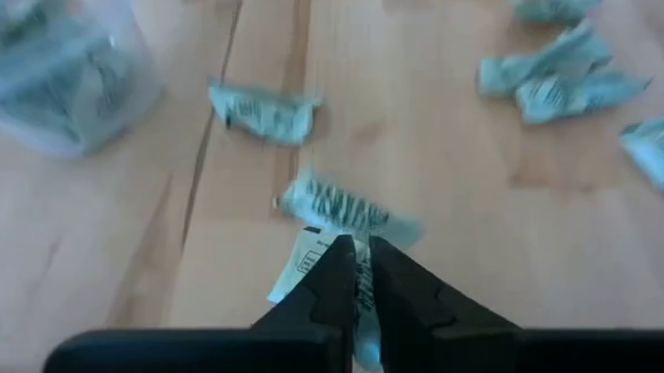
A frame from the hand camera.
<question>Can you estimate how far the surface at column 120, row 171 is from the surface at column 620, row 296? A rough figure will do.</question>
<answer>20 cm</answer>
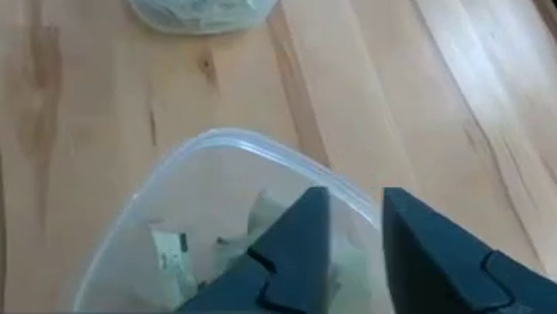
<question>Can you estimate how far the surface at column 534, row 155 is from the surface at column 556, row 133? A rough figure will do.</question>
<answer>3 cm</answer>
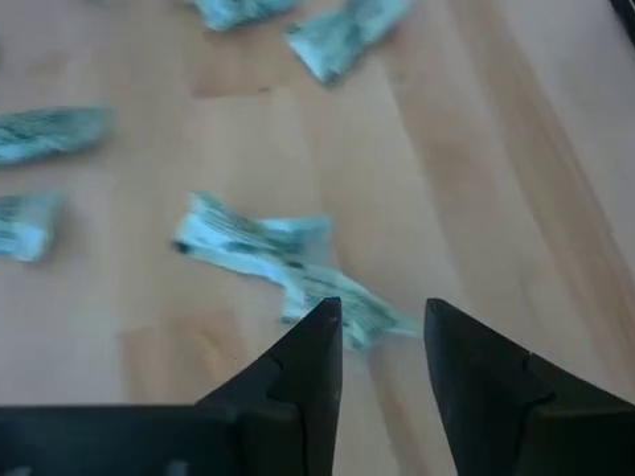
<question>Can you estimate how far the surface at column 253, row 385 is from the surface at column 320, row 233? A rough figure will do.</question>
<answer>11 cm</answer>
